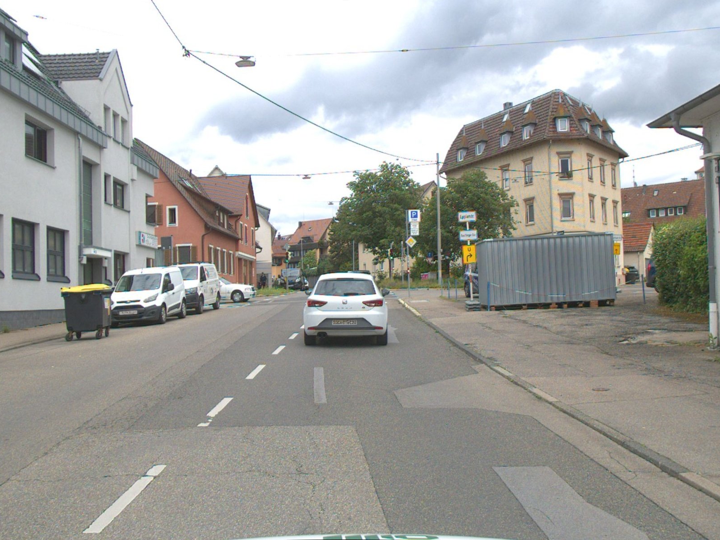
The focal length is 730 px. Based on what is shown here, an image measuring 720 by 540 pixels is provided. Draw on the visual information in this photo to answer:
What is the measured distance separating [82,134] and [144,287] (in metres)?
6.31

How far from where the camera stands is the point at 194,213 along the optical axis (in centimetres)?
4823

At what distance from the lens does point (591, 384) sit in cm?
960

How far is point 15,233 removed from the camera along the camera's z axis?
22.5 m

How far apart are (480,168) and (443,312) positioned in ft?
154

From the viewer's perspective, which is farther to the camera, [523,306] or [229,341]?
[523,306]

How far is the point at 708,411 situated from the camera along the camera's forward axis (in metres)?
7.65

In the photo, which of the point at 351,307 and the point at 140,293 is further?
the point at 140,293

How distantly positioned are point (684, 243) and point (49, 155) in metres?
20.5

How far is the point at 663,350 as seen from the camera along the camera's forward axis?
43.1 ft

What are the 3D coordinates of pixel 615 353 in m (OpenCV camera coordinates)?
(4.51, 1.41, 12.98)

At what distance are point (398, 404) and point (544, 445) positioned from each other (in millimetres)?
2431

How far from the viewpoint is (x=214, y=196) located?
196ft

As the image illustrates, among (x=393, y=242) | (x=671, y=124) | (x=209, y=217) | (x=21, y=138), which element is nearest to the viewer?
(x=671, y=124)

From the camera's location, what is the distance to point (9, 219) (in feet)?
70.9

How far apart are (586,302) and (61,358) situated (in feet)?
58.0

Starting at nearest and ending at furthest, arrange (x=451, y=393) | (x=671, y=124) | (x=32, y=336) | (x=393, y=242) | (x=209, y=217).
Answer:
(x=451, y=393) → (x=671, y=124) → (x=32, y=336) → (x=209, y=217) → (x=393, y=242)

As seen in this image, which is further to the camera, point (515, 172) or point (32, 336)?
point (515, 172)

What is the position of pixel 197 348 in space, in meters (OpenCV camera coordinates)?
(-3.36, 1.55, 14.97)

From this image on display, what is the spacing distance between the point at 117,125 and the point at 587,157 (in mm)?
42447

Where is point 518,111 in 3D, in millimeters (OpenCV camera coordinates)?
(14559, -13842, 67024)

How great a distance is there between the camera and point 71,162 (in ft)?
86.6

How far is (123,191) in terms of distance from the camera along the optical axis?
32867 millimetres
